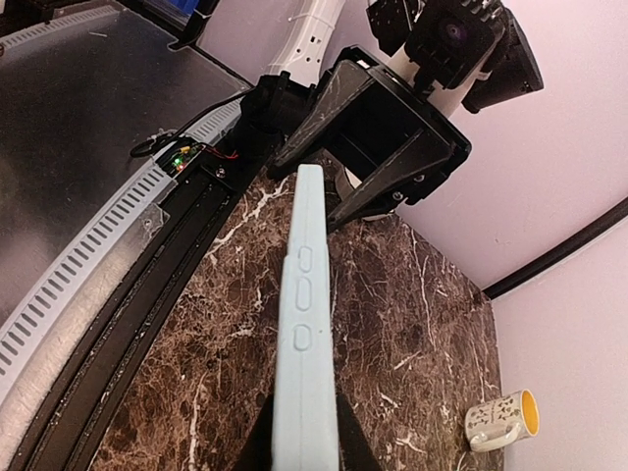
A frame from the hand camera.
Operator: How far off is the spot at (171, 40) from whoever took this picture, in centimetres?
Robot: Approximately 57.5 centimetres.
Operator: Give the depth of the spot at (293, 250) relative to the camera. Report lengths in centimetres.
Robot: Depth: 9.4 centimetres.
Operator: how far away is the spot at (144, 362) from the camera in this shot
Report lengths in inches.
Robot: I'd say 10.9 inches.
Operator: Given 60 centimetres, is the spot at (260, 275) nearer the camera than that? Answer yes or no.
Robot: yes
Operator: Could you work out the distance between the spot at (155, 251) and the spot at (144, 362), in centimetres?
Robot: 12.3 centimetres or so.
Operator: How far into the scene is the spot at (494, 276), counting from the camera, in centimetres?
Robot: 84.4 centimetres or so.
